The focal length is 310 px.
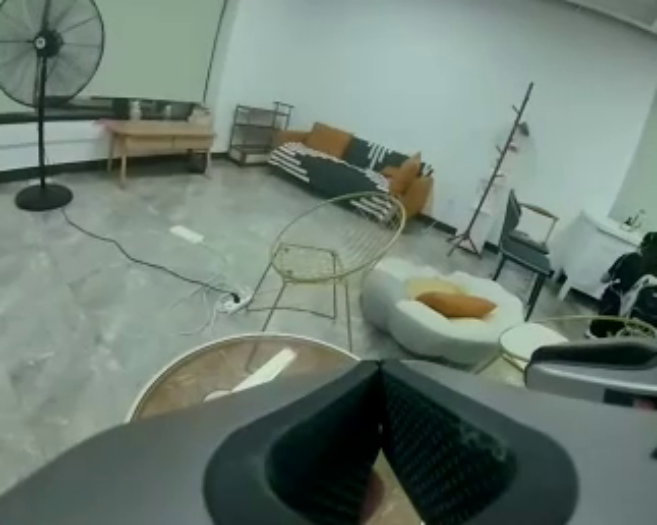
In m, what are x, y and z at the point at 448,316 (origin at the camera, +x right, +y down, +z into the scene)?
(0.552, 0.264, 1.371)

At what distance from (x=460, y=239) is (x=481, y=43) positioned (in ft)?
6.69

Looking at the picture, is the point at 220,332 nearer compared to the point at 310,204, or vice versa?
the point at 220,332

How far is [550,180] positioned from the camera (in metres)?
2.47

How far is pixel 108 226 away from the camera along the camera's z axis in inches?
70.65

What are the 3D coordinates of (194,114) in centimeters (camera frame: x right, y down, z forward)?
(-153.1, -157.5, 307.6)

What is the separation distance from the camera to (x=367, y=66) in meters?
3.05

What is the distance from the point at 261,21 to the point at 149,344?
345.3 cm

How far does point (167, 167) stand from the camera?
2.89 metres

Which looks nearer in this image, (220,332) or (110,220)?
(220,332)

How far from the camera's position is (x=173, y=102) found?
287.0cm

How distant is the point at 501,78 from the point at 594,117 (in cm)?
101.7

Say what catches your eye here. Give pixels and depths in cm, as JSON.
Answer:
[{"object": "table", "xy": [206, 375], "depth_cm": 71.8}]

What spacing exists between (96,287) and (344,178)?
2.29 meters

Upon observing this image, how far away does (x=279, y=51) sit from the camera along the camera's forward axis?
3.29 meters

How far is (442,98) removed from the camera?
2761 mm

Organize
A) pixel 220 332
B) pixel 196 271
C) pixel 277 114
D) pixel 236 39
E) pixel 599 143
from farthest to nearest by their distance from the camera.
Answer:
pixel 277 114 > pixel 236 39 > pixel 599 143 > pixel 196 271 > pixel 220 332

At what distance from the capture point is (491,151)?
269.3 cm
